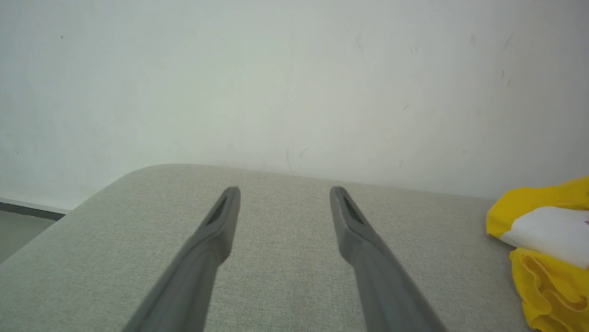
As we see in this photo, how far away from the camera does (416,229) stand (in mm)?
299

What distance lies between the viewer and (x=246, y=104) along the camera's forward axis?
507 millimetres

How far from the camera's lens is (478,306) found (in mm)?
207

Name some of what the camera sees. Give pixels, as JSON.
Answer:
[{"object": "garment", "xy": [544, 238]}]

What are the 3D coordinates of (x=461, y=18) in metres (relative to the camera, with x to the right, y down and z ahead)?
(0.292, -0.258, 0.387)

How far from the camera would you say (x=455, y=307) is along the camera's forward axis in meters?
0.206

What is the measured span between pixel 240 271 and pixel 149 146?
1.654 feet

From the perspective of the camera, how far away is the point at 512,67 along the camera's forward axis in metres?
0.411

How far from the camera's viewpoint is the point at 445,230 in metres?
0.302

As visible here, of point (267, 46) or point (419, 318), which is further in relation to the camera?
point (267, 46)

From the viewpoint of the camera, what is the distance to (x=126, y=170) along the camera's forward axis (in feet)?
2.078

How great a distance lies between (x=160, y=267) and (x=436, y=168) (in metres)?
0.555

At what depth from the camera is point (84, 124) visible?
1.868 feet

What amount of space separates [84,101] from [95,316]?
1.866 ft

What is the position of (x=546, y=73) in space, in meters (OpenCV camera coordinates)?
(0.476, -0.174, 0.408)

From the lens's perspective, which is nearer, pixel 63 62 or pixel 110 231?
pixel 110 231

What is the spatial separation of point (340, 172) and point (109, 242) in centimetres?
44.8

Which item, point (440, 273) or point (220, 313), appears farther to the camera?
point (440, 273)
